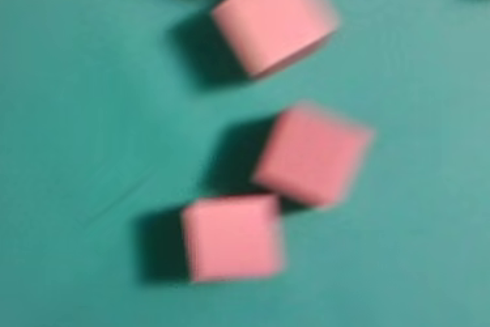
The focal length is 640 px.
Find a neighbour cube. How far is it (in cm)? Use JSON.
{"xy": [233, 241], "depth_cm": 23.4}
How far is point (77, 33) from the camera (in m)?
0.27
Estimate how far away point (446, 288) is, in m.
0.25
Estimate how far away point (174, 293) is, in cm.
26.8
